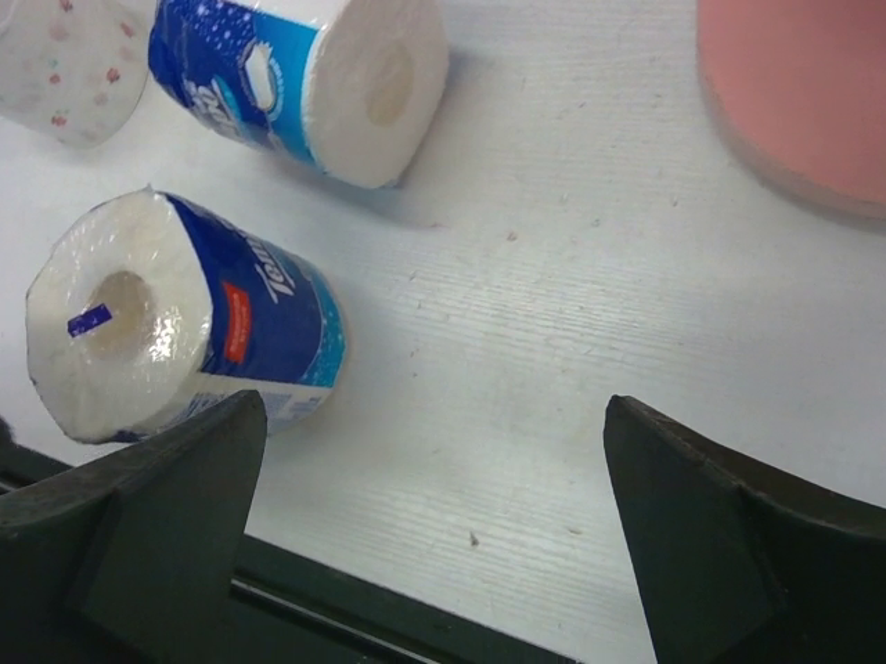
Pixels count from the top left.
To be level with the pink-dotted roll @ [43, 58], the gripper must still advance 278 mm.
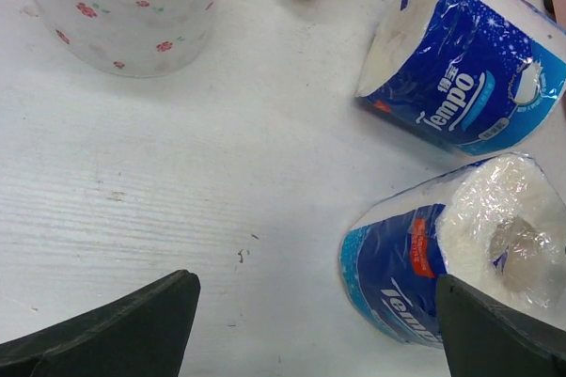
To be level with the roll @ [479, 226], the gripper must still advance 51 mm.
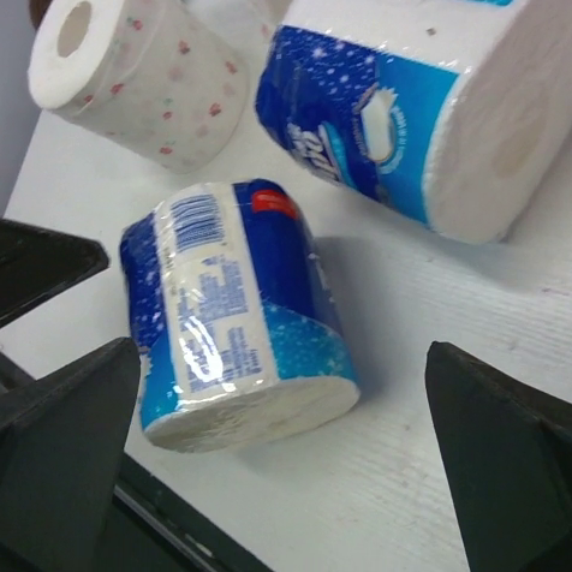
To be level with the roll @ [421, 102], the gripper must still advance 87 mm.
